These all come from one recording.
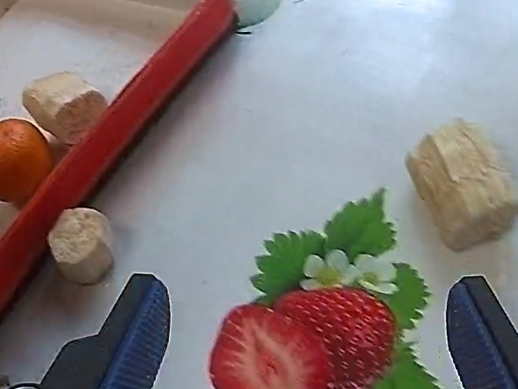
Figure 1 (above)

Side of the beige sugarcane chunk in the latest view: right.
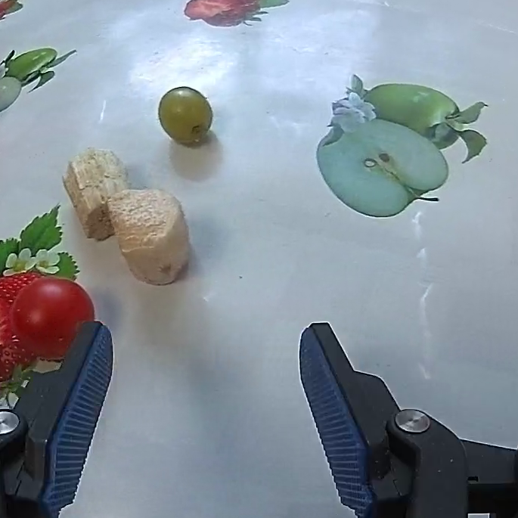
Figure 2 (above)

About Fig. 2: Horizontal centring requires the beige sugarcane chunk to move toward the right.
